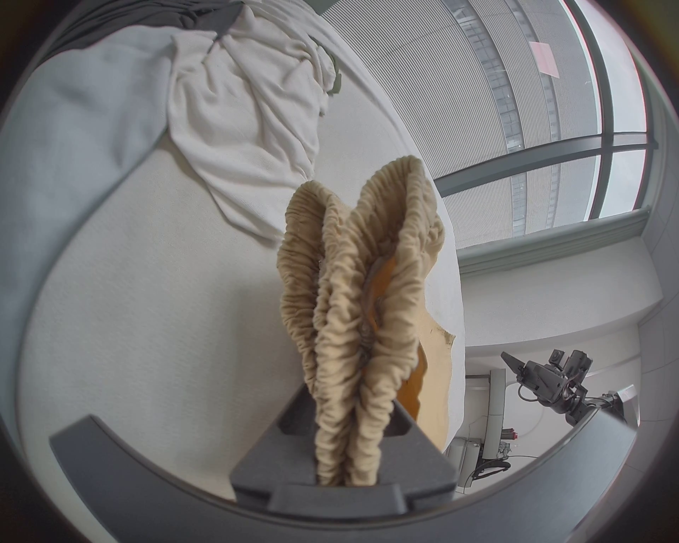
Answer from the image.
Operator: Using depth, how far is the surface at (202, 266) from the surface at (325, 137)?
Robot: Around 19.0 cm
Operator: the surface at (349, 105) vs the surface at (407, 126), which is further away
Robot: The surface at (407, 126)
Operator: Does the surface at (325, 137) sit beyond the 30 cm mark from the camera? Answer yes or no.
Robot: No
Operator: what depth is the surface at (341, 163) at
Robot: Around 19.5 cm
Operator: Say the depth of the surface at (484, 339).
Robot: Around 141.8 cm
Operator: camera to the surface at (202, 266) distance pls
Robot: Around 7.9 cm
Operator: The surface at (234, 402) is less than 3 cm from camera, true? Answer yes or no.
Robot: No
